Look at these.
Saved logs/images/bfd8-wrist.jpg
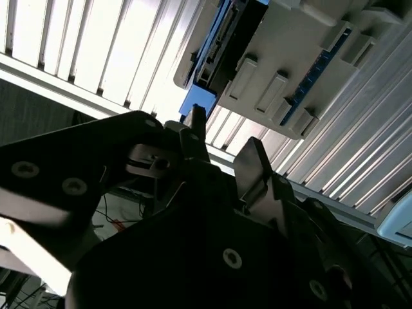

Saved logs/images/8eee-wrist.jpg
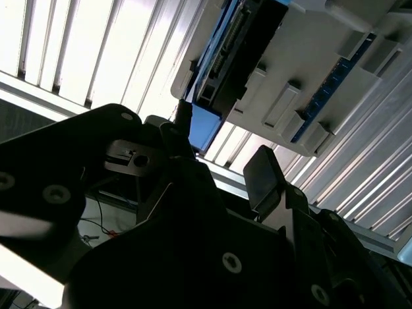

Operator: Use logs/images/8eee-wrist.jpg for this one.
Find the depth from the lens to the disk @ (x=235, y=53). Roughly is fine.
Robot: 145 mm
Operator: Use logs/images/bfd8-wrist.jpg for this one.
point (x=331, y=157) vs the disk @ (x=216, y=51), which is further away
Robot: Point (x=331, y=157)
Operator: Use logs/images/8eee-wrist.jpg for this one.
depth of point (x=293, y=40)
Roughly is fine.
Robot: 270 mm
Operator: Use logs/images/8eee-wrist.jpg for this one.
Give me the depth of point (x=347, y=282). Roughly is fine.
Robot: 89 mm
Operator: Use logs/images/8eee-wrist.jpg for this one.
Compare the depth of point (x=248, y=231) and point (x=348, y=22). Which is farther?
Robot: Point (x=348, y=22)
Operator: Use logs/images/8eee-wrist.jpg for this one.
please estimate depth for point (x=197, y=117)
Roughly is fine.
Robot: 165 mm
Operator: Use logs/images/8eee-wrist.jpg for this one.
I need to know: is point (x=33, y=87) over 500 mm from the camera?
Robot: Nope
